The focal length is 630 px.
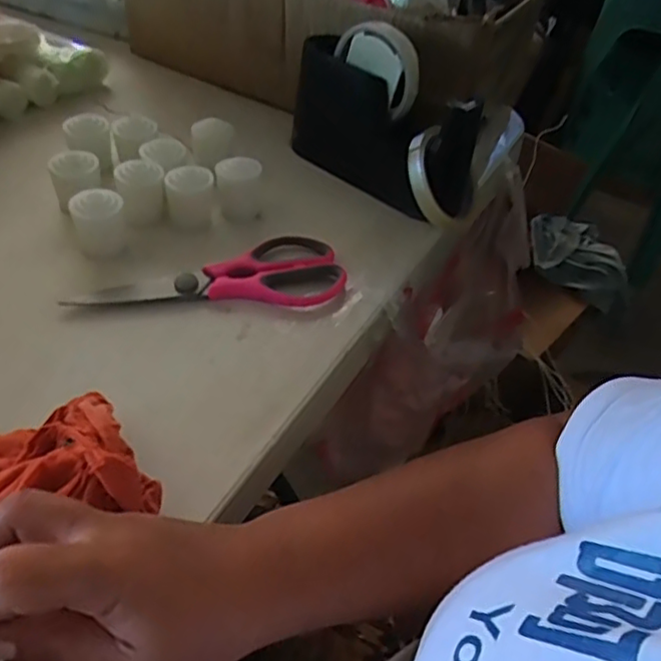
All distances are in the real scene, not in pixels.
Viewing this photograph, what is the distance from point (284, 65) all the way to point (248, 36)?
1.98 inches

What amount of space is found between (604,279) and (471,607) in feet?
2.981

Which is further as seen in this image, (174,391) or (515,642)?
(174,391)

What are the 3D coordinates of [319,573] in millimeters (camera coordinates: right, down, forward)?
(-5, 105, 274)

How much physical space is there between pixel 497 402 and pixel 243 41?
0.671 meters

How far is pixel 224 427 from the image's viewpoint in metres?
0.394

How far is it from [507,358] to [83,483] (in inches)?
19.91

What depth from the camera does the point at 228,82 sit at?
2.434ft

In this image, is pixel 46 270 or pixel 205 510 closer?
pixel 205 510

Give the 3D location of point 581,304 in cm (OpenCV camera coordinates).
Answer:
(40.4, -4.1, 102.2)

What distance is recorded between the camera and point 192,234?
21.11 inches

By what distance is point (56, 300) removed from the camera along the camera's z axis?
1.488 feet

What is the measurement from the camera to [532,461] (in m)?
0.336

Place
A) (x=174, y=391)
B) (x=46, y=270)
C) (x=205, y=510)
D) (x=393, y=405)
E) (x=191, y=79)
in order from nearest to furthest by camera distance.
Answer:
(x=205, y=510)
(x=174, y=391)
(x=46, y=270)
(x=393, y=405)
(x=191, y=79)

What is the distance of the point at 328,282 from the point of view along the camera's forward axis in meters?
0.498

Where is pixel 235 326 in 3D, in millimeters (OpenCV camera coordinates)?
(-68, -3, 455)

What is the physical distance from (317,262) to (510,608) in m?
0.321

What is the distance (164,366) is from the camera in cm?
41.8

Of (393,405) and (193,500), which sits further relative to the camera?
(393,405)

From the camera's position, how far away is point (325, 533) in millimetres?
292

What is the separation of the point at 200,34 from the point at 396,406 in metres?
0.472

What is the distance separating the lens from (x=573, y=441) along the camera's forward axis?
0.320 meters

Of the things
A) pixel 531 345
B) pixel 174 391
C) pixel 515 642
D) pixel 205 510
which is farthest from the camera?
pixel 531 345
